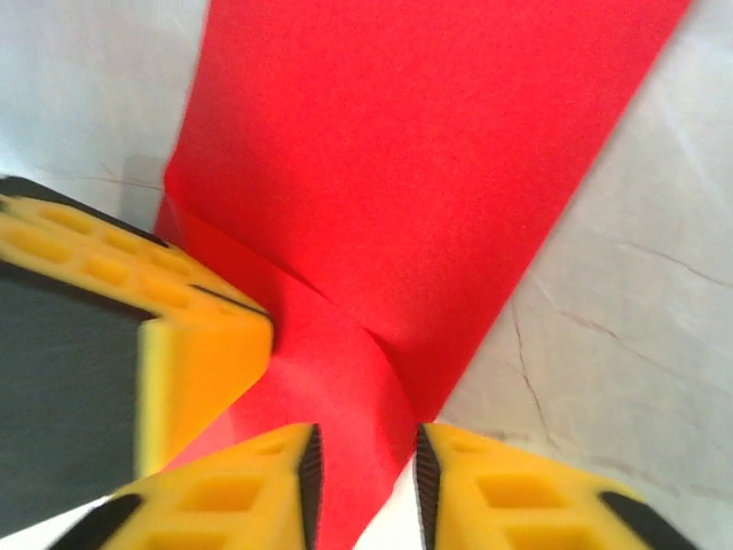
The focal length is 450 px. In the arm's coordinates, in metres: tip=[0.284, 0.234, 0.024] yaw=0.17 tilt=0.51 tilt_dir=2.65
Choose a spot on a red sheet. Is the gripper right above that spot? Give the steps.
Red sheet: pixel (387, 154)
Spot straight below the gripper: (393, 415)
Error right in the image ≈ -0.001 m
Error up in the image ≈ 0.060 m
Image right, in the arm's axes = (cos(yaw), sin(yaw)) = (cos(0.17), sin(0.17)) = (0.986, 0.169)
Image up, in the arm's axes = (-sin(yaw), cos(yaw)) = (-0.169, 0.986)
Move = error right × image right + error up × image up = -0.001 × (0.986, 0.169) + 0.060 × (-0.169, 0.986) = (-0.011, 0.059) m
Target = tip + move = (0.284, 0.234) + (-0.011, 0.059) = (0.273, 0.293) m
Distance to move = √((-0.011)² + 0.059²) = 0.060 m
Lined up (within 0.02 m)? 0.060 ≥ 0.02, so no
